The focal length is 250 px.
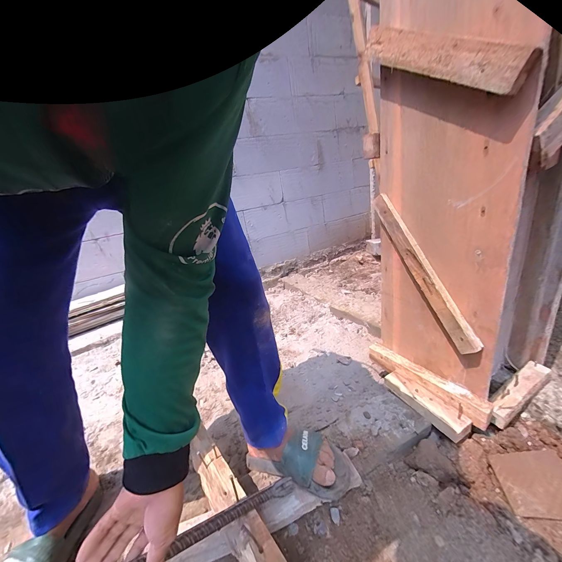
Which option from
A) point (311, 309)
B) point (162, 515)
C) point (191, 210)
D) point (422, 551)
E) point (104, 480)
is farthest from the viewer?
point (311, 309)

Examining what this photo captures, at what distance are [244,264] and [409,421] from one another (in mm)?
595

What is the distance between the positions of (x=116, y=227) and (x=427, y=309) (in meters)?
1.447

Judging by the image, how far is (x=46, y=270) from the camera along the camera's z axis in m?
0.391

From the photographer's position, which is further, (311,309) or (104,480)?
(311,309)

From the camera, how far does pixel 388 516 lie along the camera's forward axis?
0.491 metres

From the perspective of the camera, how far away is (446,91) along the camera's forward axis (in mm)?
445

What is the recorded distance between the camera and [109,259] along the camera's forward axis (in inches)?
51.63

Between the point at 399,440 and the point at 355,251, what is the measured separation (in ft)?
5.354

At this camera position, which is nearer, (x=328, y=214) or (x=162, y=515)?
(x=162, y=515)

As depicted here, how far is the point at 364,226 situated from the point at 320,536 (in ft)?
6.259

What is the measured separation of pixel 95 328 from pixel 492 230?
1.356 metres

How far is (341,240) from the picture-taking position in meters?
2.012

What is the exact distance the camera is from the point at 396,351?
78.5 centimetres

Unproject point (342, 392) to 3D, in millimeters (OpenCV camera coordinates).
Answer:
(210, 379, 858)

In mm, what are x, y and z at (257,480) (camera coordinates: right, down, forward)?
(-54, 453, 571)

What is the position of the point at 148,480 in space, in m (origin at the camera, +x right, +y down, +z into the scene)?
(-0.161, 0.242, 0.305)

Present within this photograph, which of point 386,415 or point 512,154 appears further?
point 386,415

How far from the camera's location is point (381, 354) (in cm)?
81.2

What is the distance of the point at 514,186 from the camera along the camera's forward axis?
420 millimetres

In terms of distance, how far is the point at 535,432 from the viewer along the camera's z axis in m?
0.615

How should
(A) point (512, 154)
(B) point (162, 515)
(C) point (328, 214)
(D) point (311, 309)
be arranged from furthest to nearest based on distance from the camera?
(C) point (328, 214) > (D) point (311, 309) > (A) point (512, 154) > (B) point (162, 515)

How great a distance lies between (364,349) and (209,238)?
3.035 ft
